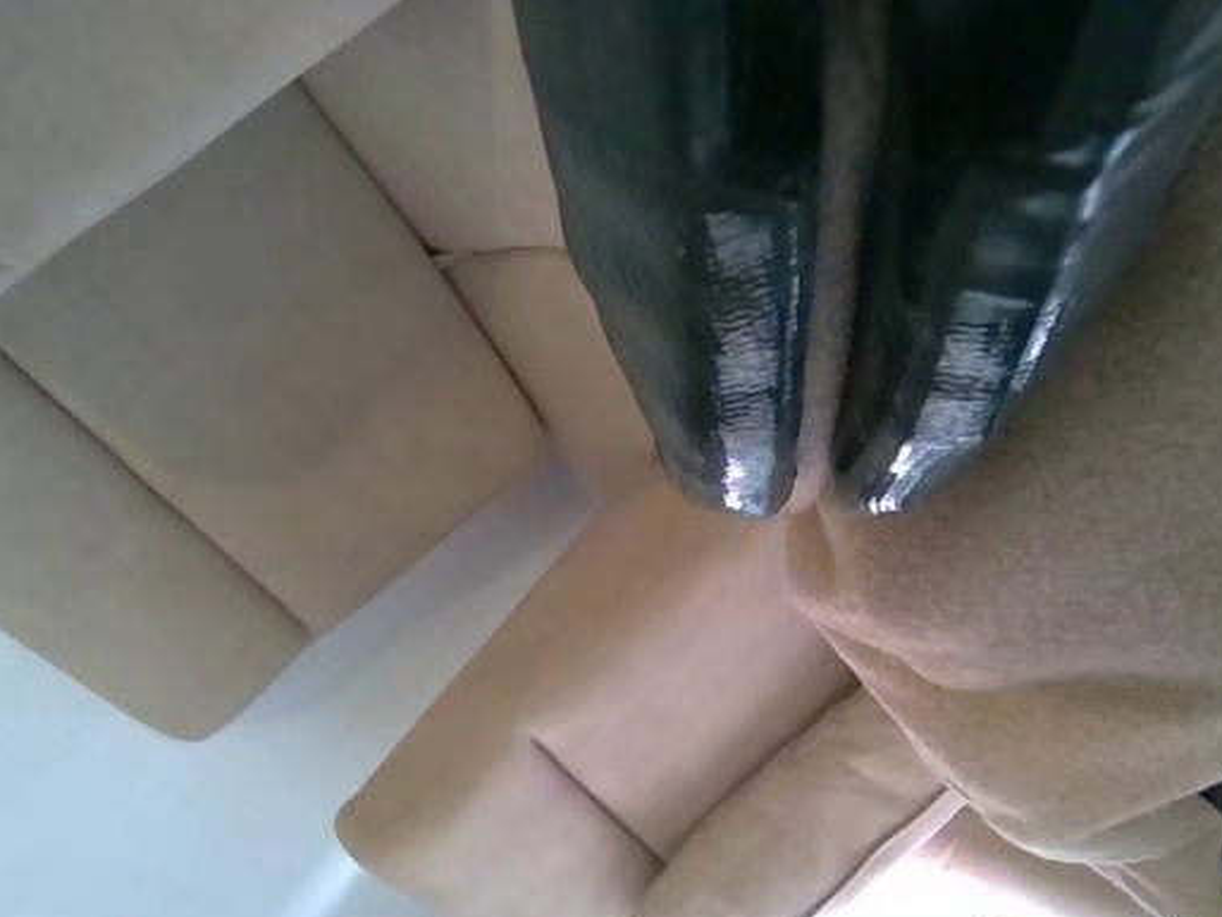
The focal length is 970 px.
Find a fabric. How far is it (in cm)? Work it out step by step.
Pixel: (251, 333)
Edges: (144, 480), (423, 256)
Size in the image = √((423 - 144)² + (480 - 256)²) = 358 px
Physical size ≈ 35.6 cm
Distance = focal length · physical size / size in the image = 970 · 35.6 / 358 = 96.5 cm
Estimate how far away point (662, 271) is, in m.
0.062
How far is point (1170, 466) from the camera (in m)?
0.088
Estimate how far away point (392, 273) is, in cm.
100.6
